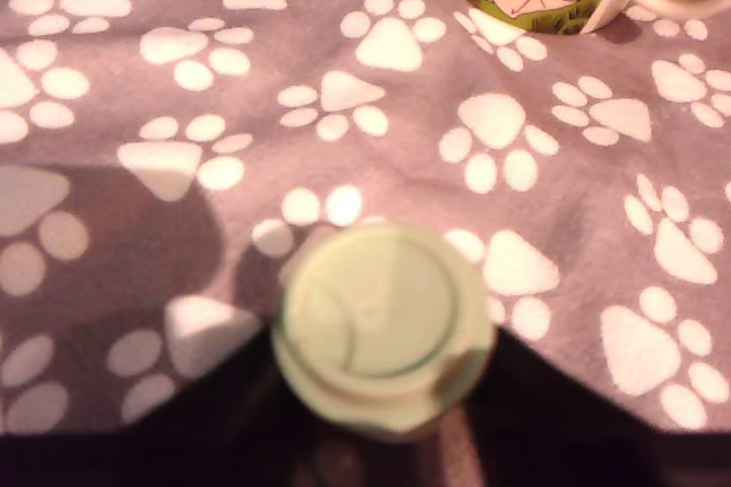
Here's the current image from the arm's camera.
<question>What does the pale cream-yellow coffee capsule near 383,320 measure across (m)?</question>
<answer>0.033 m</answer>
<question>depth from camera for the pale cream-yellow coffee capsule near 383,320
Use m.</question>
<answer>0.089 m</answer>
